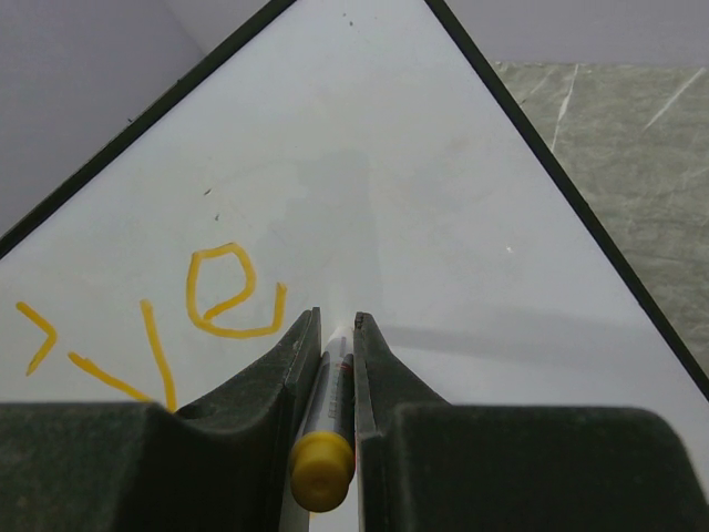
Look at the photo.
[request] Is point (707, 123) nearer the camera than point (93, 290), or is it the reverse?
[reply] point (93, 290)
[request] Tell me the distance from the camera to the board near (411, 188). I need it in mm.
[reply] 188
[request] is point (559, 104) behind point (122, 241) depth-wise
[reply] yep
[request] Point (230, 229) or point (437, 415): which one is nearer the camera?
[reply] point (437, 415)
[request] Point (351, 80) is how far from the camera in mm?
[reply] 181
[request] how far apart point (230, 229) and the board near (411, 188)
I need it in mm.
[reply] 73
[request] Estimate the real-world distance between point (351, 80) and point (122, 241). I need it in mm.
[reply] 109
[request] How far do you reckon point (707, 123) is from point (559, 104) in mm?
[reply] 106
